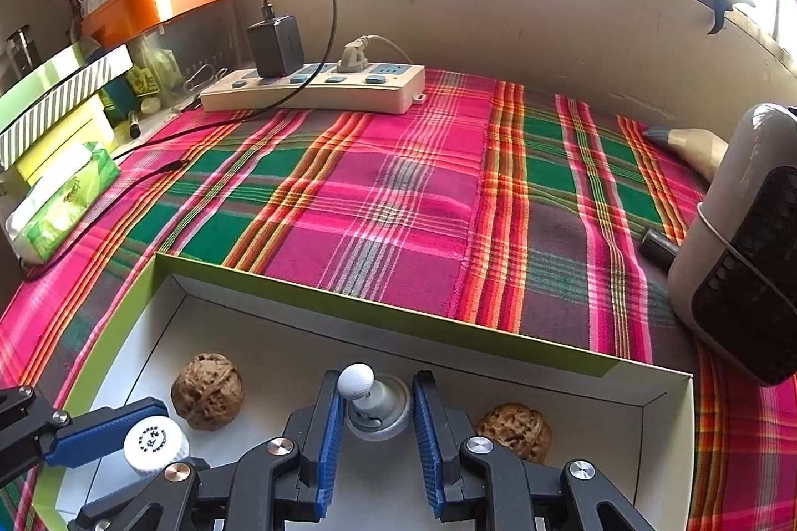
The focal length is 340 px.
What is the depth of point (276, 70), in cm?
28.8
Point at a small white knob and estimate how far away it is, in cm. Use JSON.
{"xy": [356, 379], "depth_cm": 10.2}
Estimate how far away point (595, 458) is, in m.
0.10
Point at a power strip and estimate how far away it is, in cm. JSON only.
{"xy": [384, 87], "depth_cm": 25.0}
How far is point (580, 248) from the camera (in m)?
0.17
